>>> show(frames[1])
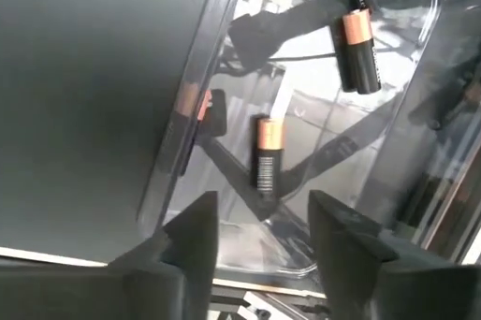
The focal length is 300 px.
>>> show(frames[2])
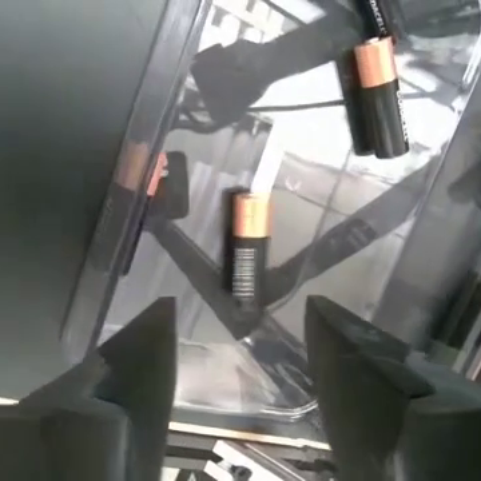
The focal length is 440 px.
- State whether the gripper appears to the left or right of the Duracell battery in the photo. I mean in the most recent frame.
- Left.
